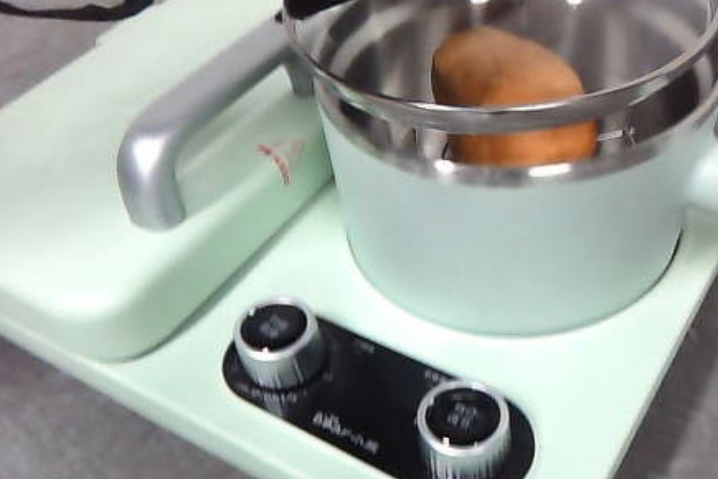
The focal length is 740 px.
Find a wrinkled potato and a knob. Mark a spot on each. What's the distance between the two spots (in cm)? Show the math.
Wrinkled potato: at (486, 65), depth ≈ 28.8 cm
Knob: at (279, 346), depth ≈ 29.0 cm
Offset across the image ≈ 13.5 cm
Depth offset = 29.0 − 28.8 = 0.2 cm
Straight-line distance = √(offset across the image² + depth offset²) = √(13.5² + 0.2²) = 13.5 cm
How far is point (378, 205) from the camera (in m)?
0.284
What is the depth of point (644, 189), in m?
0.261
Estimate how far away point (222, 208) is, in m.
0.325
